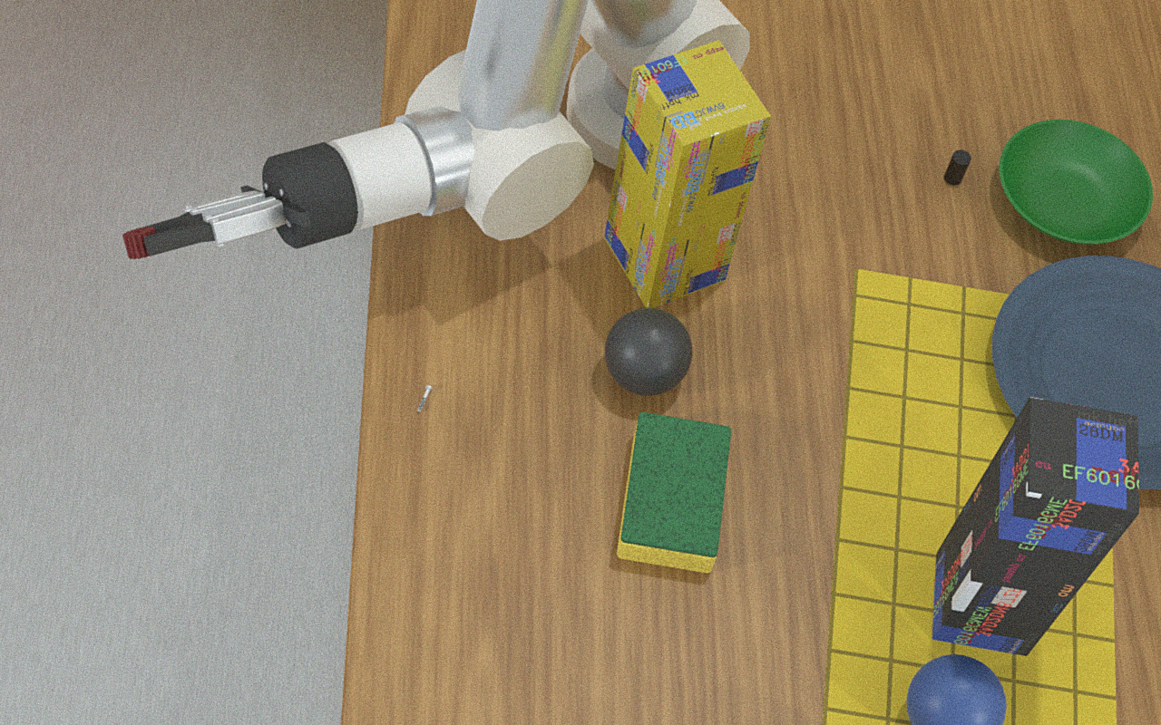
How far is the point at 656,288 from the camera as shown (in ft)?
4.503

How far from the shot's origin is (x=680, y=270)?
136.7 centimetres

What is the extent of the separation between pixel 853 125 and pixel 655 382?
347 mm

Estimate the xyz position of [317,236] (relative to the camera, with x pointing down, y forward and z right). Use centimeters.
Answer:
(-8.9, 124.9, -18.6)

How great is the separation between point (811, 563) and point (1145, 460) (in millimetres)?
278

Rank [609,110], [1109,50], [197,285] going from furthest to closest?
1. [197,285]
2. [1109,50]
3. [609,110]

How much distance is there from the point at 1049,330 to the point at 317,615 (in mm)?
997

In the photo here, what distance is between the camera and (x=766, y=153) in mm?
1491

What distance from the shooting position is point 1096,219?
4.853 ft

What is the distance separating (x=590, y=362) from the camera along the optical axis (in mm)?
1366

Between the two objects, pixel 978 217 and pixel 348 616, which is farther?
pixel 978 217

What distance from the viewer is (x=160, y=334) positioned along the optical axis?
2.245 meters

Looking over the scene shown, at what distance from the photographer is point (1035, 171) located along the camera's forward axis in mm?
1500

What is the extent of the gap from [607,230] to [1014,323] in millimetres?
331

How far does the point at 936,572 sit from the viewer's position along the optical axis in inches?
50.80

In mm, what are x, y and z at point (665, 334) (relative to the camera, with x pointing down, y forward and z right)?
(-20, 1307, 63)

